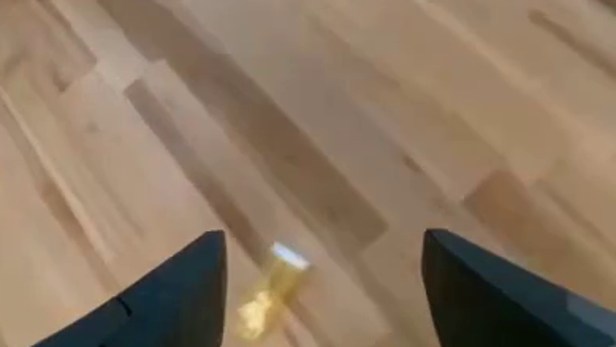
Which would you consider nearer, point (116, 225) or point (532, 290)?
point (532, 290)

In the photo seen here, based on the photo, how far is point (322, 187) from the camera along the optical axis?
1.195 feet

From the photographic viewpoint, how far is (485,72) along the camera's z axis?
37.0 cm

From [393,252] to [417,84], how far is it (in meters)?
0.123

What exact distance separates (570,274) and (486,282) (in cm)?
28.0

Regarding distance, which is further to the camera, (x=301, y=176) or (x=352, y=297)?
(x=301, y=176)

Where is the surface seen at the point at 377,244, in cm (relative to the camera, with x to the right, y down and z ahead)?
(4.6, 4.7, 34.6)

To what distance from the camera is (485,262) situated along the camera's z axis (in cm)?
8.9

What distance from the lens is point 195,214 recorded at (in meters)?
0.374

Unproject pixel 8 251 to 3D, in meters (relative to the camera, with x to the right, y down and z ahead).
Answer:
(-0.235, 0.061, 0.391)

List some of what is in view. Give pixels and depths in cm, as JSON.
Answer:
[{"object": "yellow bottle", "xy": [266, 292], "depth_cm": 34.6}]

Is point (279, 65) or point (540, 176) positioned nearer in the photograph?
point (540, 176)

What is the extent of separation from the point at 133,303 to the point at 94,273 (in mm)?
335

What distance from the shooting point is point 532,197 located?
340 millimetres

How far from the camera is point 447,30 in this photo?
0.384 metres

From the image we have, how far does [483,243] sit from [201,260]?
28.3cm

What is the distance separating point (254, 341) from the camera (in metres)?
0.340

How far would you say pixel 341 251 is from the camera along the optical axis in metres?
0.348
